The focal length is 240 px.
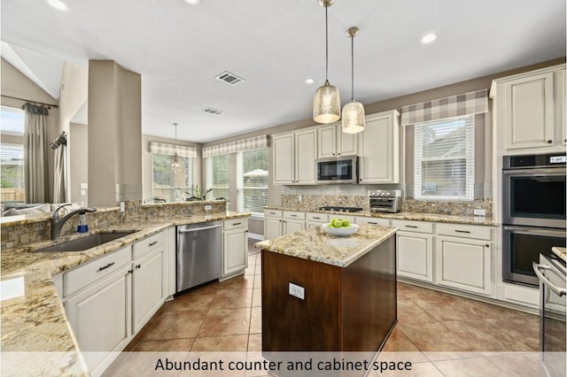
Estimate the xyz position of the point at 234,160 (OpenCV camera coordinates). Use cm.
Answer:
(-129, -73, 634)

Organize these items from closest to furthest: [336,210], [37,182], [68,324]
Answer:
1. [68,324]
2. [336,210]
3. [37,182]

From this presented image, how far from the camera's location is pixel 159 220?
2934mm

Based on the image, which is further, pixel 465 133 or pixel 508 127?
pixel 465 133

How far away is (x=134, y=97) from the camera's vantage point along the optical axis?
290cm

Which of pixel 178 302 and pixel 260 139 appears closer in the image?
pixel 178 302

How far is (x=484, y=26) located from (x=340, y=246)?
2.24 meters

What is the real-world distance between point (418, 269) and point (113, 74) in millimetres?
4222

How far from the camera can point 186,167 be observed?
22.8 ft

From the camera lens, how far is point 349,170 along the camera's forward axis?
379 cm

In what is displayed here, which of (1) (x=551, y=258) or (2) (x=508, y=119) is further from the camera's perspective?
(2) (x=508, y=119)

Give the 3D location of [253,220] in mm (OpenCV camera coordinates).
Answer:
(-725, 790, 5883)

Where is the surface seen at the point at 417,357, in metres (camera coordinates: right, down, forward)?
(1.02, 1.28, 1.83)

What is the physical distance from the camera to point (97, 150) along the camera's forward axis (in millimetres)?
2686

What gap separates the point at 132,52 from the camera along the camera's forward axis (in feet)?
8.03

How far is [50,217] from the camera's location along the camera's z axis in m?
1.85

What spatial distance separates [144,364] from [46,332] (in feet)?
4.81

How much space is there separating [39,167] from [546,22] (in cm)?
768

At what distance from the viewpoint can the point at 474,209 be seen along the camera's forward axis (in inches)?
121

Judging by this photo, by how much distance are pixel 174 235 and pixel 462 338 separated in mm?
2935

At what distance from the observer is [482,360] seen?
1784 millimetres

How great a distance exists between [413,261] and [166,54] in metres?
3.71

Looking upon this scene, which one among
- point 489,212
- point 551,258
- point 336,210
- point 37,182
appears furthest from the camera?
point 37,182
